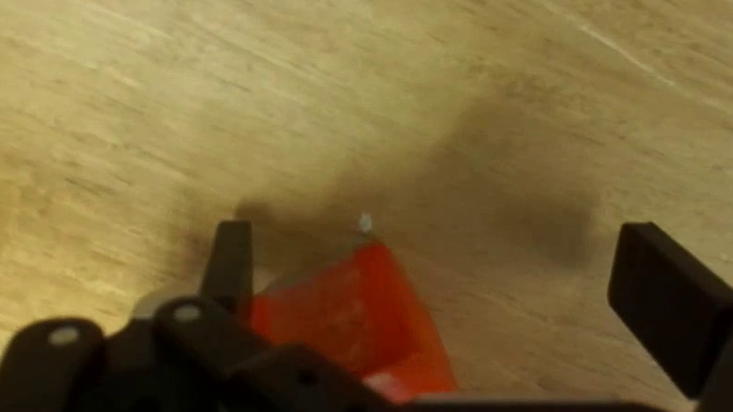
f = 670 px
Operator: Give the pixel coordinates of a red-orange block.
Robot: (359, 315)
Operator: Compute the depth of the pale fleck near (364, 223) in camera coordinates. Roughly is fine.
Robot: 7 inches.
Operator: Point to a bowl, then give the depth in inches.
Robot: Not visible.
